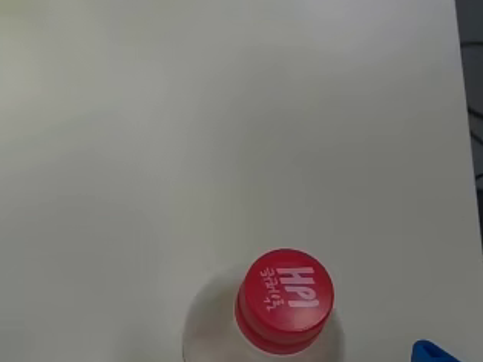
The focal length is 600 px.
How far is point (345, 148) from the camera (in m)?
0.48
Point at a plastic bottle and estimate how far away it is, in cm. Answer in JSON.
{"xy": [250, 358], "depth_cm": 21.9}
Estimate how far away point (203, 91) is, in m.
0.50
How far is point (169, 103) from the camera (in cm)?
49.5
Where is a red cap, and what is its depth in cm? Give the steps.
Position in the image: (281, 302)
Endpoints: (260, 348), (307, 255)
Size in pixels = √((307 - 260)² + (348 - 255)²) = 104 px
Real size ≈ 3.6 cm
Distance from the camera = focal length × real size / size in pixels = 600 × 3.6 / 104 = 20.8 cm
